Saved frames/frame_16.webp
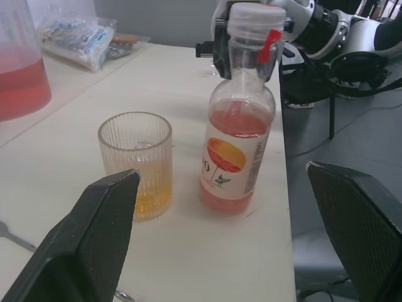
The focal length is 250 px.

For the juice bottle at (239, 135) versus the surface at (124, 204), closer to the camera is the surface at (124, 204).
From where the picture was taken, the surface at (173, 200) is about twenty-eight centimetres away.
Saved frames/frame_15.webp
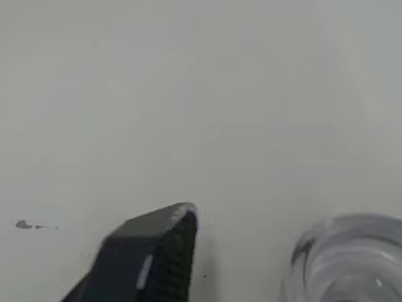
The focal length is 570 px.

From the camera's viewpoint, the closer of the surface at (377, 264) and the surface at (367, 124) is the surface at (377, 264).
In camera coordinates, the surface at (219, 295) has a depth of eleven centimetres.
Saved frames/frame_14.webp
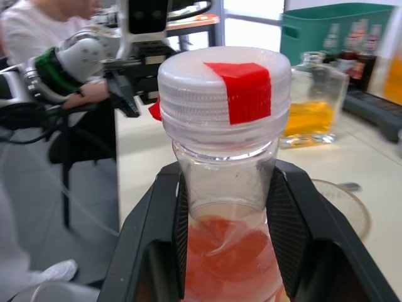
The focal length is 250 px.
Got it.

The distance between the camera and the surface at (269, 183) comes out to eight centimetres.
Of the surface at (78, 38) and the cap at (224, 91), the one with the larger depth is the surface at (78, 38).
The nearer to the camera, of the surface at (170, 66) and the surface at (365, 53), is the surface at (170, 66).
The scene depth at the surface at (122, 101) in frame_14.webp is twenty centimetres.
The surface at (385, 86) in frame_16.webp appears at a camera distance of thirty-three centimetres.
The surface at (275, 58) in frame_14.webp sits seven centimetres from the camera.
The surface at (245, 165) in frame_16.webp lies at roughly twenty-three centimetres from the camera.
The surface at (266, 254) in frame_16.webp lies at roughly twenty-three centimetres from the camera.
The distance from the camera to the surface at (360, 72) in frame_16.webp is thirty-two centimetres.
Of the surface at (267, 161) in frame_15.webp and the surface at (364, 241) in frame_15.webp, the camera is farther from the surface at (267, 161) in frame_15.webp.
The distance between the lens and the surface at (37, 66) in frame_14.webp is thirty-one centimetres.
